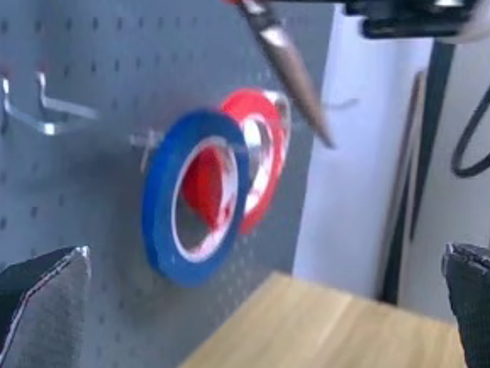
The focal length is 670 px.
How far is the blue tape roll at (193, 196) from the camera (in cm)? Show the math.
Physical span ≈ 11.6 cm
Endpoints: (174, 281), (214, 111)
Span in pixels = √((214 − 174)² + (281 − 111)²) = 175 px
Depth = focal length × physical span / span in pixels = 670 × 11.6 / 175 = 44.4 cm
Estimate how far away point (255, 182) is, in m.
0.535
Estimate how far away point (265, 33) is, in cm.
27.8
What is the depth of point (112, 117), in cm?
38.6
